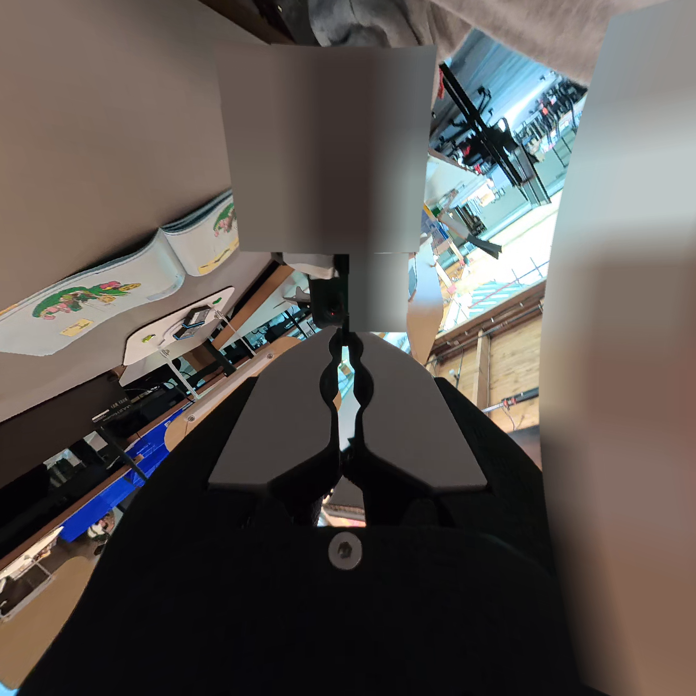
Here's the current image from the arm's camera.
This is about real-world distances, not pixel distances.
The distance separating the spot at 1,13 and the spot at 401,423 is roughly 22.7 centimetres.
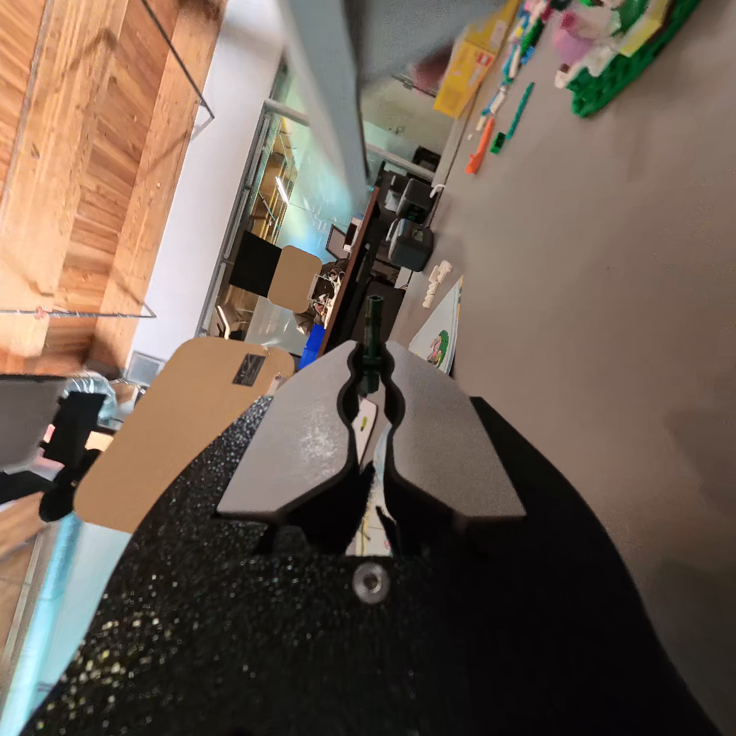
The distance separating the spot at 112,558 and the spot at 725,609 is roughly 558.5 centimetres.
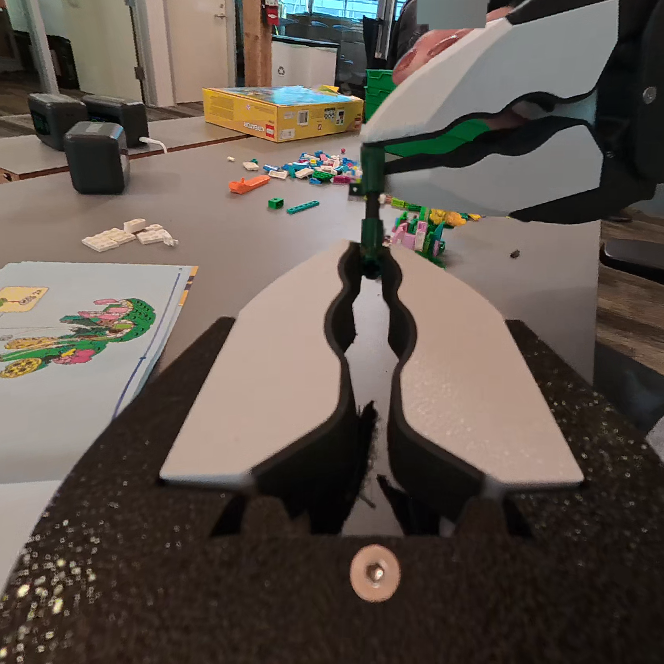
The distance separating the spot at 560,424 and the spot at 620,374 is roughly 46.7 centimetres.
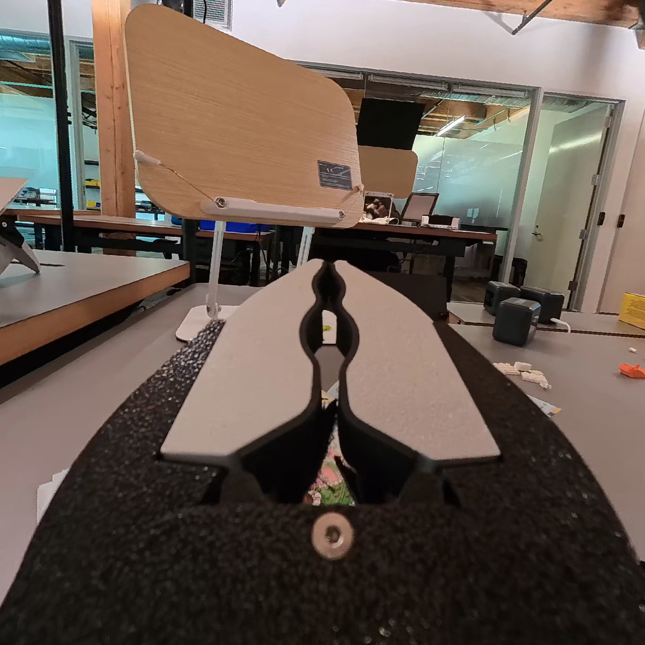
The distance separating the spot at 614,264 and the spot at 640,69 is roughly 210.7 centimetres.
